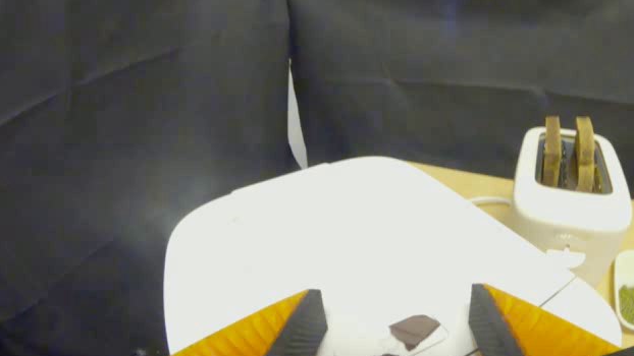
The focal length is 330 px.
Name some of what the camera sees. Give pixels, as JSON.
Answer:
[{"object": "cooker", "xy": [371, 293]}]

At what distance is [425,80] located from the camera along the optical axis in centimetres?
66.7

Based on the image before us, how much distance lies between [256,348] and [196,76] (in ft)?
2.463

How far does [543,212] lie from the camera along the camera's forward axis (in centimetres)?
25.1

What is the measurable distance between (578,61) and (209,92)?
0.829 metres

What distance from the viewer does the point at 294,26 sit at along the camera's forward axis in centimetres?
80.4

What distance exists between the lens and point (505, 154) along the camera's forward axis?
0.638 meters

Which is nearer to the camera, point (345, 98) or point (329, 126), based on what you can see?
point (345, 98)

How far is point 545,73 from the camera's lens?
493 mm

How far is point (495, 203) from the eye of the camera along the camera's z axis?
1.717 ft

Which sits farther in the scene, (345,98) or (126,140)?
(345,98)

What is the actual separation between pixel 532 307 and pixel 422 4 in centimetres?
68.5

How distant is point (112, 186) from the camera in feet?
2.129

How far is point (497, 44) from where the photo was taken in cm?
52.4

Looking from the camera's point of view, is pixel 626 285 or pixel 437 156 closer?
pixel 626 285

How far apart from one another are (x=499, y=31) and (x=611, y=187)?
447mm

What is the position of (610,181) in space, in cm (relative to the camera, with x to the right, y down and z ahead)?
(30.6, 1.1, 24.2)

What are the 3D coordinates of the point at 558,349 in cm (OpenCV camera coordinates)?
(7.5, 7.0, 7.3)
